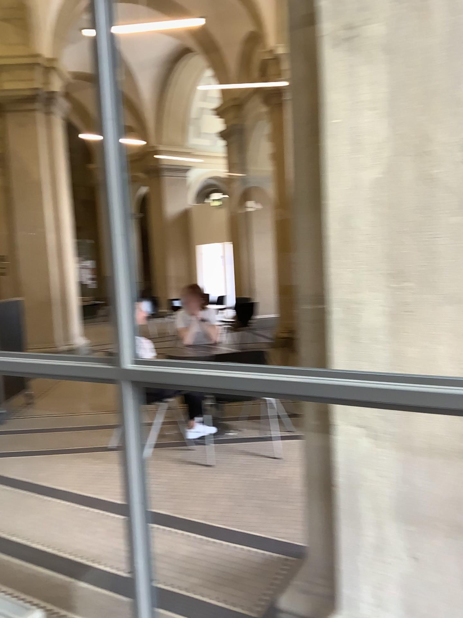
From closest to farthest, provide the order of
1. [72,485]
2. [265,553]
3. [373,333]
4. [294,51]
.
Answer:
[373,333] → [294,51] → [265,553] → [72,485]

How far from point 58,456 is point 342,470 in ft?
9.94

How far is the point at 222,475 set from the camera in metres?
3.52

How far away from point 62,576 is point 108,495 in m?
0.89

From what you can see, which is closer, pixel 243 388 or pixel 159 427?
pixel 243 388

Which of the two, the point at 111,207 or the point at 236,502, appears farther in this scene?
the point at 236,502

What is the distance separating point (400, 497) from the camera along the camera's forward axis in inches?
61.9

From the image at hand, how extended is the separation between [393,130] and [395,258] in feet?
1.20

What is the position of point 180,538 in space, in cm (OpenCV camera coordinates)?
(-27, 123, 272)

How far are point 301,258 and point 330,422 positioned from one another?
59 cm

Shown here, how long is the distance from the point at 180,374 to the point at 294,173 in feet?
2.79

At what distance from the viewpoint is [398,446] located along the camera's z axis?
5.13ft

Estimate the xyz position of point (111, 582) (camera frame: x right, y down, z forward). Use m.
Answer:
(-0.56, 1.27, 2.38)

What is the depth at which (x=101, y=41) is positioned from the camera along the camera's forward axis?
1433 millimetres

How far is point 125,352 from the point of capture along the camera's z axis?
5.00 feet

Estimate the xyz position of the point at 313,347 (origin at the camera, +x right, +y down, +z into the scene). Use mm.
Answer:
(293, 146, 1849)

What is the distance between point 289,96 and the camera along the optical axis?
1.80 meters

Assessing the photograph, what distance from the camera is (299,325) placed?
6.27 feet

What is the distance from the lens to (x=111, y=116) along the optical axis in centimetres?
146

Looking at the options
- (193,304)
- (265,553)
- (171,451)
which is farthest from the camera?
(193,304)

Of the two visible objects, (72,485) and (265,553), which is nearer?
(265,553)

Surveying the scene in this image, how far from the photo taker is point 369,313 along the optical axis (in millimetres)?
1567

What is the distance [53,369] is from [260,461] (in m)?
2.41
